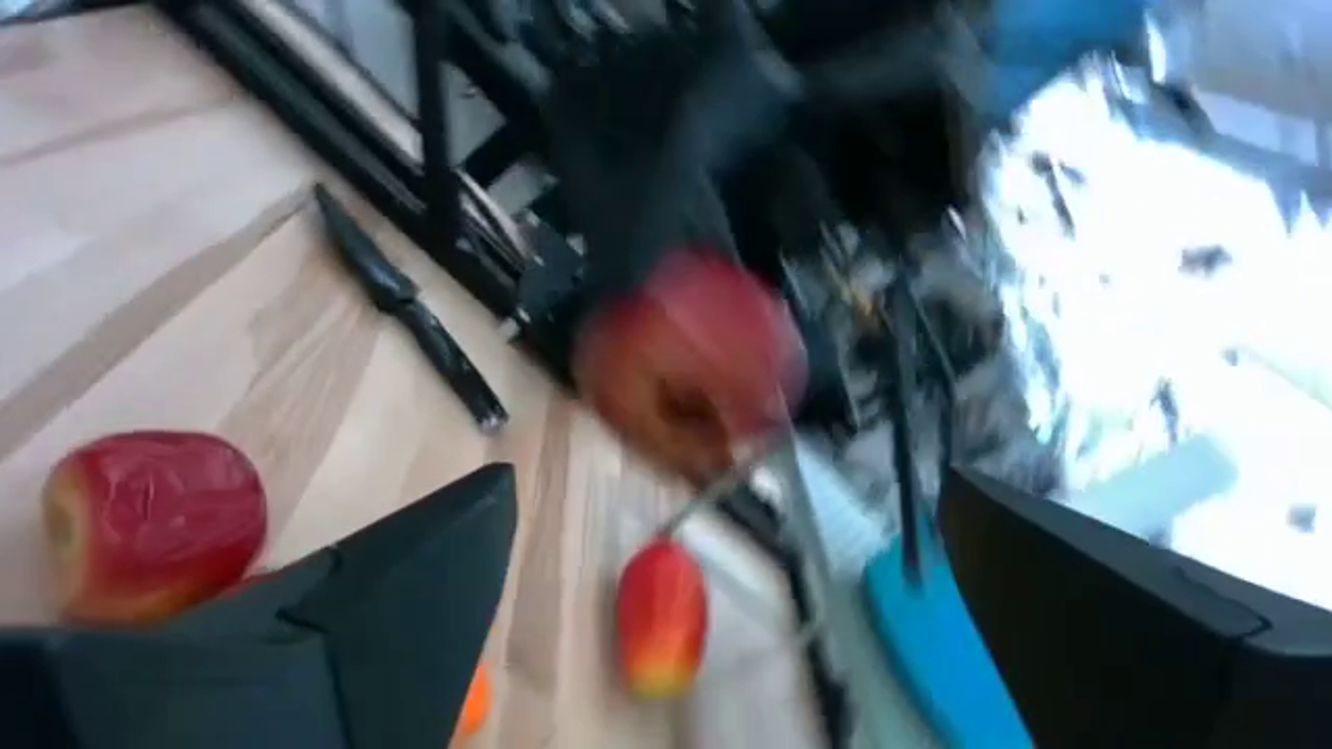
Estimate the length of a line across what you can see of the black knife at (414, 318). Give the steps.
True span ~ 18.1 cm
Opposite edges: (319, 207), (505, 423)
Span in the image = sqrt((505 - 319)**2 + (423 - 207)**2) = 285 px
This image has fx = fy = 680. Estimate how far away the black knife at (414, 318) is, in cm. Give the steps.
Depth = focal length * true span / span in the image = 680 * 18.1 / 285 = 43.2 cm
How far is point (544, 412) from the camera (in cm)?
53.0
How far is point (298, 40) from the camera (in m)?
0.517
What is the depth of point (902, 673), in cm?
39.6
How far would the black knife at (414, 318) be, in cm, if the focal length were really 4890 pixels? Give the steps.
Depth = focal length * true span / span in the image = 4890 * 18.1 / 285 = 310.6 cm
